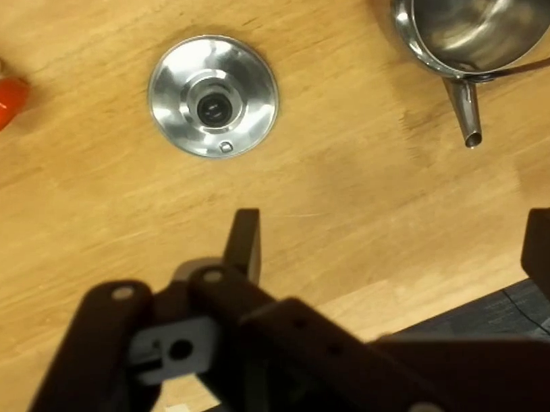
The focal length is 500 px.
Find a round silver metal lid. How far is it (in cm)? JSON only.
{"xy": [211, 92], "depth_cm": 35.8}
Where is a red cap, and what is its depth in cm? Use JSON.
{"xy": [1, 106], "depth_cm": 32.0}
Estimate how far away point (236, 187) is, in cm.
41.3
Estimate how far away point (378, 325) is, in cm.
49.8
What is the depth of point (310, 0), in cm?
35.6
